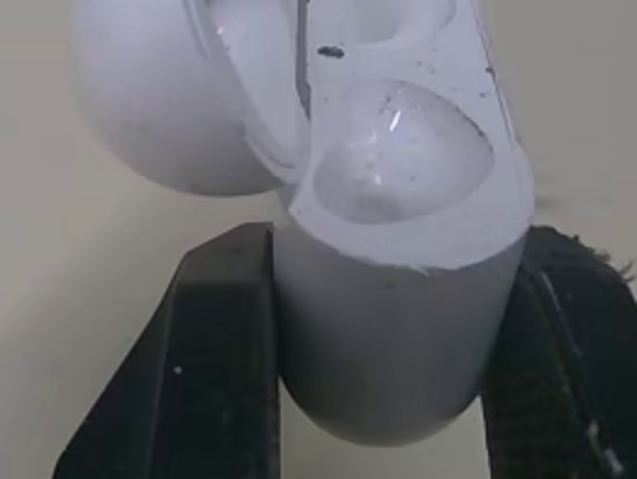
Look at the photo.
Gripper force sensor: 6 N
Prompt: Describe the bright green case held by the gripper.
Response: The case held by the gripper is white, not bright green.

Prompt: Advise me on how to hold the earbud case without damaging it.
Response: Grip the base gently, avoiding the hinge

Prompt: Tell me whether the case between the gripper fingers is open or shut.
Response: Open

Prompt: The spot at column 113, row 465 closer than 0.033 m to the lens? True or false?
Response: False.

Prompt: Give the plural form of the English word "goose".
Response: Geese

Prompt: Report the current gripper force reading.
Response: 6 N

